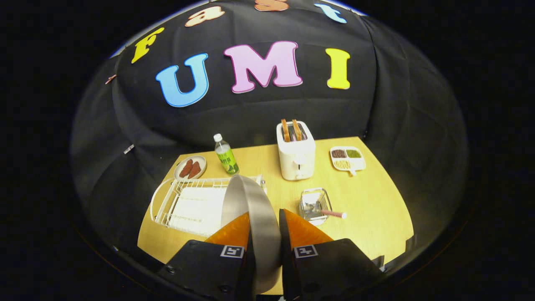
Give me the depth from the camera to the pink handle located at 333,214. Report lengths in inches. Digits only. 10.5
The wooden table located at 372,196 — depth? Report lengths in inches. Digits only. 14.1
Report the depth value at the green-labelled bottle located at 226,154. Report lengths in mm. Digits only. 475
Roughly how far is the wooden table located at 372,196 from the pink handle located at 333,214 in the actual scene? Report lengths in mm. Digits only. 225
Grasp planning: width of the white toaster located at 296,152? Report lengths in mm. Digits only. 116
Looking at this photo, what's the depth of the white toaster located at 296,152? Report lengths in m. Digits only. 0.398
